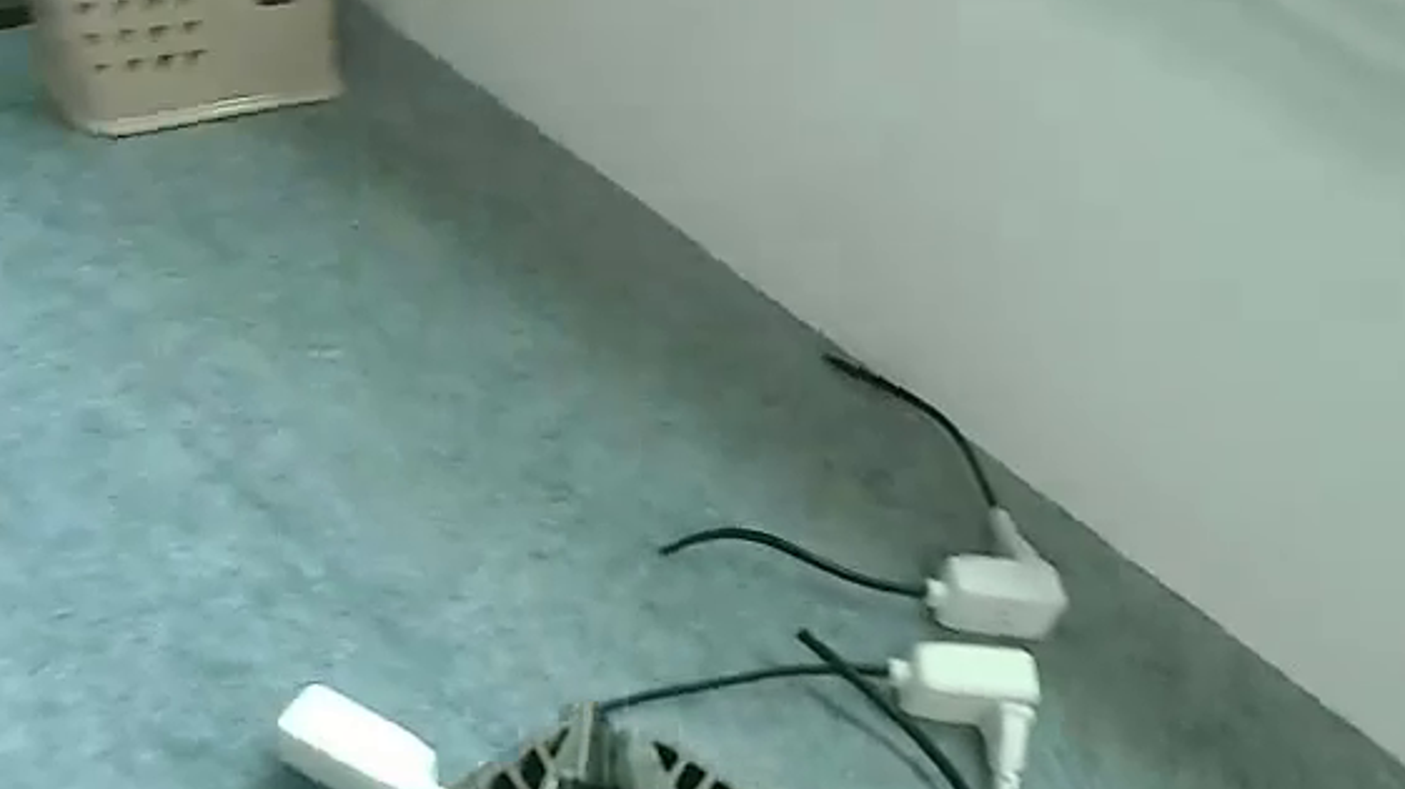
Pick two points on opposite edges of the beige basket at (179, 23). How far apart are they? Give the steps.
True size ≈ 13.8 cm
Edges: (39, 30), (334, 7)
Size in pixels = √((334 - 39)² + (30 - 7)²) = 296 px
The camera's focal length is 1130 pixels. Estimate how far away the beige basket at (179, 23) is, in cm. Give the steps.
Distance = focal length × true size / size in pixels = 1130 × 13.8 / 296 = 52.7 cm
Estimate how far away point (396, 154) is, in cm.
60.6
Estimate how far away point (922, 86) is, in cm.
49.5
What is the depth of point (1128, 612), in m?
0.52
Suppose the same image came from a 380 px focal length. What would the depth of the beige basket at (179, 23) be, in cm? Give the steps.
Distance = focal length × true size / size in pixels = 380 × 13.8 / 296 = 17.7 cm
